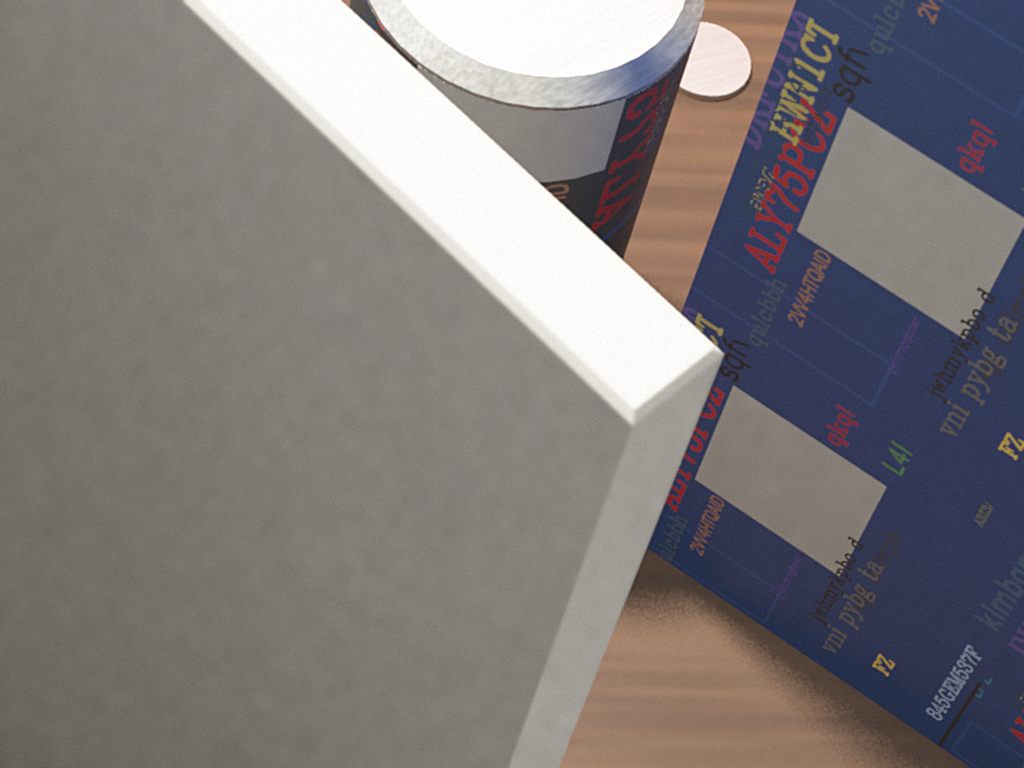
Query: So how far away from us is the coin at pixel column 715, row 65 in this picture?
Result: Approximately 680mm.
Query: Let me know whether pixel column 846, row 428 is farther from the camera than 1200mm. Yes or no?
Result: No.
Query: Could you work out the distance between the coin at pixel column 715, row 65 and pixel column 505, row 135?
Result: Approximately 167mm.
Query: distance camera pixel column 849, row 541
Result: Approximately 561mm.
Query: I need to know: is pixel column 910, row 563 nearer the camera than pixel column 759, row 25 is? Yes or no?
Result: Yes.
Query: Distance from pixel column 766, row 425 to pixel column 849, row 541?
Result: Approximately 31mm.
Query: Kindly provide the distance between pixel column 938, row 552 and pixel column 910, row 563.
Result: Approximately 9mm.
